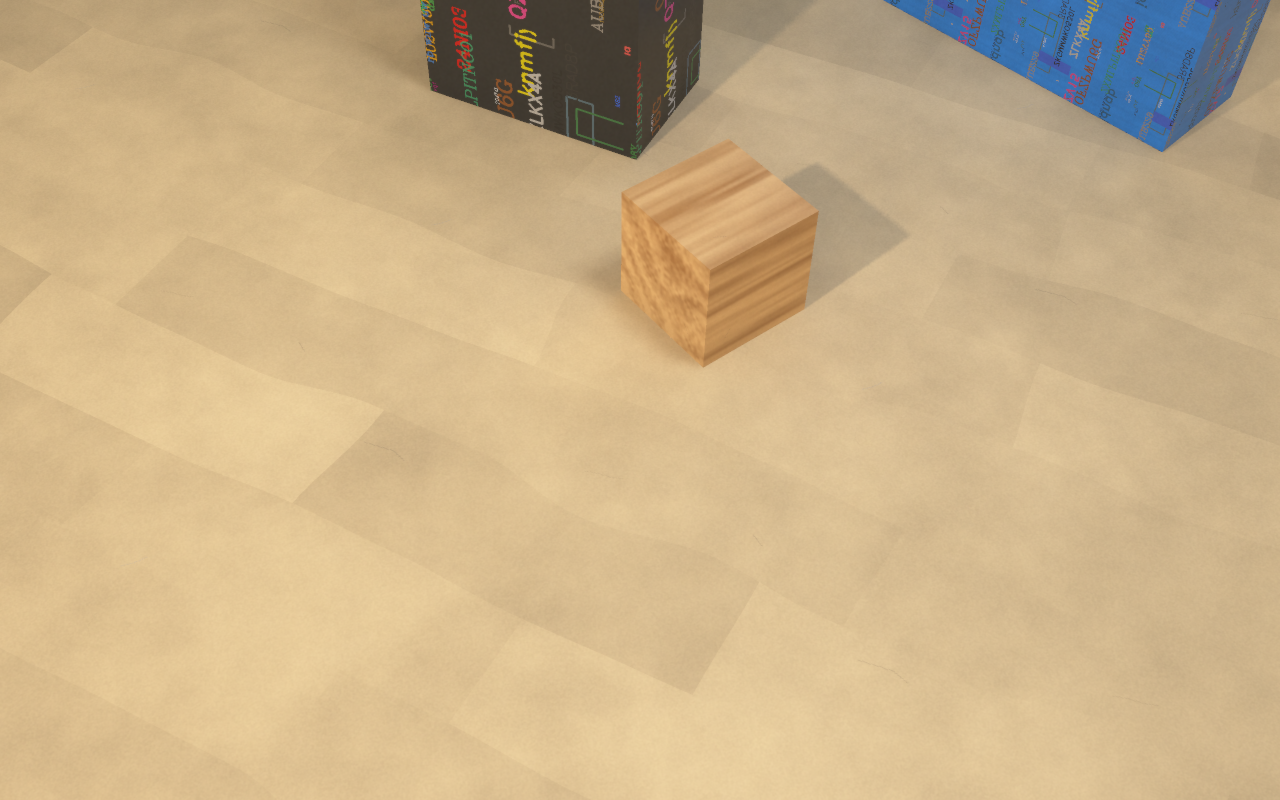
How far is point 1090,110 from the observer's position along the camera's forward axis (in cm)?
62.2

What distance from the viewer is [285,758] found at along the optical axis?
0.42 m

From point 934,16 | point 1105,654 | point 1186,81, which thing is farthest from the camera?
point 934,16

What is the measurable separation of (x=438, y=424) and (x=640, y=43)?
0.17 metres

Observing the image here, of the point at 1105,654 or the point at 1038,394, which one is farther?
the point at 1038,394

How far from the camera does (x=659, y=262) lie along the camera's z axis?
20.15 inches

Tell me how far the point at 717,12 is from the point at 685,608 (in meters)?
0.33

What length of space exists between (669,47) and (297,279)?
180 millimetres

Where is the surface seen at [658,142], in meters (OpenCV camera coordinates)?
(0.008, -0.111, 0.607)

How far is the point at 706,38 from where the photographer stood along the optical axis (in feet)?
2.15

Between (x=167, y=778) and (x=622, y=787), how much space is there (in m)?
0.13

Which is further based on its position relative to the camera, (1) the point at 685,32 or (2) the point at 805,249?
(1) the point at 685,32

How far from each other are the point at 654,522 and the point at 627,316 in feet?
0.32

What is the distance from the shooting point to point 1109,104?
0.61m

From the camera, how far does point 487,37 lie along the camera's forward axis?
1.929 feet

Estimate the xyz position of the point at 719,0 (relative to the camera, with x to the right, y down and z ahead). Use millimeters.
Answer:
(38, -191, 676)

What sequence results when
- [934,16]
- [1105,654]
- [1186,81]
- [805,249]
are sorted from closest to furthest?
[1105,654], [805,249], [1186,81], [934,16]

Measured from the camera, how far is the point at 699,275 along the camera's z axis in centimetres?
49.2

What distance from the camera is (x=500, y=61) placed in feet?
1.95

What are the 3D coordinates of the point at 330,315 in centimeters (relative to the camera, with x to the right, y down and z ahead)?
(-11.8, -3.2, 53.7)

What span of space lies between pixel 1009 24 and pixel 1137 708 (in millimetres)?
327

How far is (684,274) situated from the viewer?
0.50 meters
